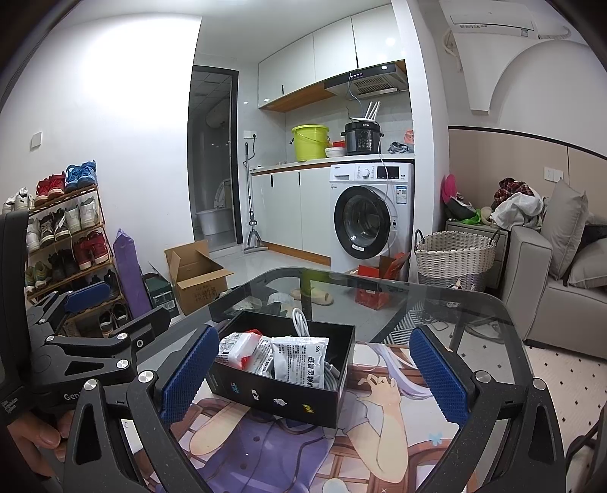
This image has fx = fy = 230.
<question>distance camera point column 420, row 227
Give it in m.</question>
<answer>1.27 m</answer>
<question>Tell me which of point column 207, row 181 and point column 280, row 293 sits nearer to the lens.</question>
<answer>point column 280, row 293</answer>
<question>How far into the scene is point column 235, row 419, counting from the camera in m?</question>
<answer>0.22 m</answer>
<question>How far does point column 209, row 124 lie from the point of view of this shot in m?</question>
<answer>1.88 m</answer>
